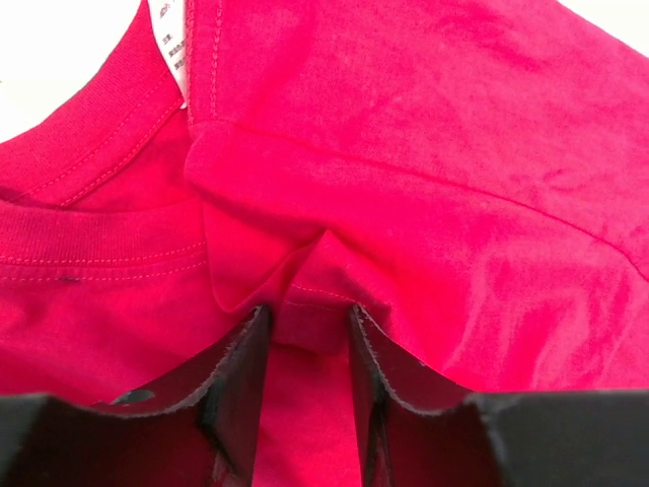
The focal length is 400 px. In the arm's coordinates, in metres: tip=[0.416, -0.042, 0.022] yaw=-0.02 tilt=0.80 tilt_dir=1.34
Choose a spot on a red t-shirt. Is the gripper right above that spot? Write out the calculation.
Red t-shirt: pixel (426, 162)
Spot straight below the gripper: (309, 311)
Gap right in the picture ≈ 0.050 m
Gap up in the picture ≈ 0.058 m
Picture right, in the arm's axes = (cos(yaw), sin(yaw)) = (cos(-0.02), sin(-0.02)) = (1.000, -0.020)
Picture up, in the arm's axes = (-sin(yaw), cos(yaw)) = (0.020, 1.000)
Move = gap right × picture right + gap up × picture up = 0.050 × (1.000, -0.020) + 0.058 × (0.020, 1.000) = (0.051, 0.057) m
New position = tip + move = (0.416, -0.042) + (0.051, 0.057) = (0.467, 0.015) m
Distance to move = √(0.051² + 0.057²) = 0.076 m
Lined up (within 0.02 m)? 0.076 ≥ 0.02, so no
